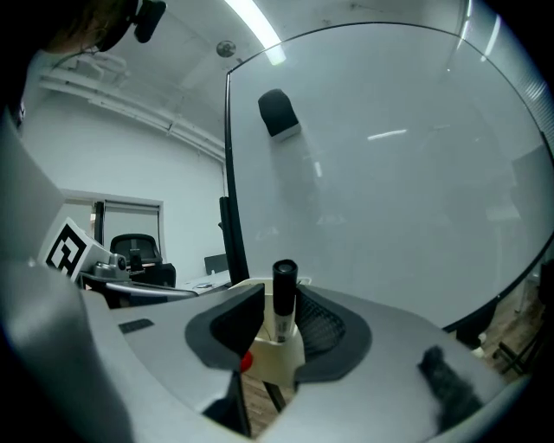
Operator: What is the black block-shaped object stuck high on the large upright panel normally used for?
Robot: It is normally used for wiping marks off a whiteboard.
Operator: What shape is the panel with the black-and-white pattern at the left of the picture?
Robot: It is roughly square with flat sides.
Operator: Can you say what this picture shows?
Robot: A gripper with dark fingertips is around an upright dark-topped object in front of a large whiteboard, with an office chair and white walls in the background.
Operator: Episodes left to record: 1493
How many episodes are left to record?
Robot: There are 1493 episodes left to record.
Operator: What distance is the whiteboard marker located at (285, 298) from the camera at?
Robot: about 94 mm
